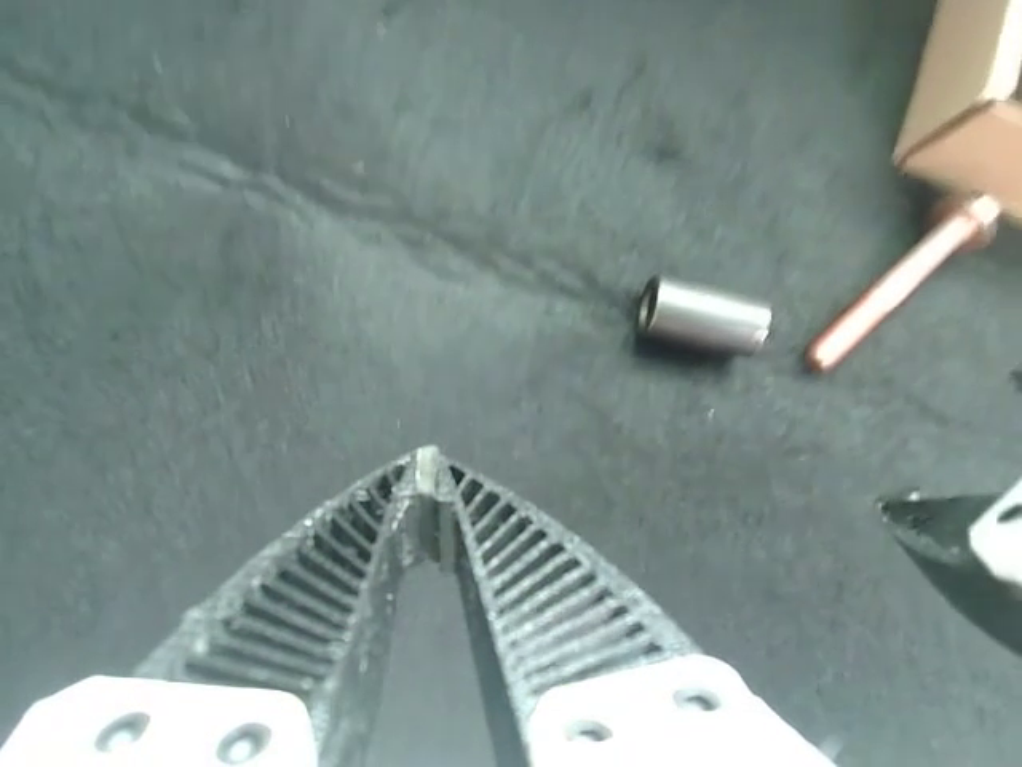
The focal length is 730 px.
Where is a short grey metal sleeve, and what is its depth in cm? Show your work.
Position in the image: (703, 313)
Opposite edges: (639, 305), (768, 334)
Size in the image = sqrt((768 - 639)**2 + (334 - 305)**2) = 132 px
Actual size ~ 3.6 cm
Depth = focal length * actual size / size in the image = 730 * 3.6 / 132 = 19.9 cm
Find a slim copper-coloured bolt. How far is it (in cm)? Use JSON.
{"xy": [895, 304], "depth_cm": 21.1}
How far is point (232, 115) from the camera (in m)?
0.201
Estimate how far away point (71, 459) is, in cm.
18.4
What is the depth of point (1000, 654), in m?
0.214
